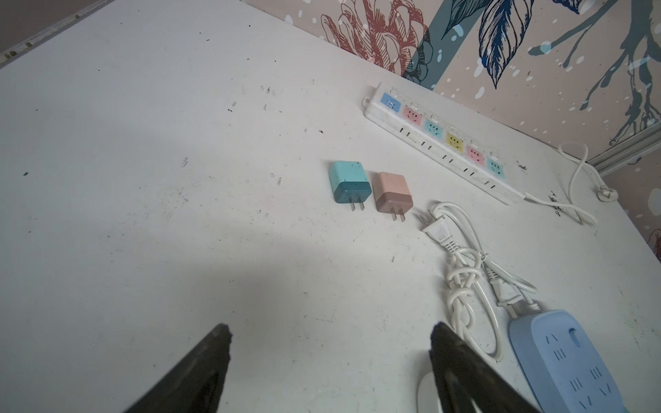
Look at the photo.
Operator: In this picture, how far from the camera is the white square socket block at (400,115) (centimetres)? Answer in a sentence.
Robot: From the lens, the white square socket block at (400,115) is about 38.0 centimetres away.
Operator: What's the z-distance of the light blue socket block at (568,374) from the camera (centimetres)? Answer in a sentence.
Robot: The depth of the light blue socket block at (568,374) is 23.9 centimetres.
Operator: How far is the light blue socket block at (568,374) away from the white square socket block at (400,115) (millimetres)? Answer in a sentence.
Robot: The distance of the light blue socket block at (568,374) from the white square socket block at (400,115) is about 355 millimetres.
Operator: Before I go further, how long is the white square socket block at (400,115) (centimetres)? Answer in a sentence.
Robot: Measured along its longest side, the white square socket block at (400,115) is about 28.0 centimetres.
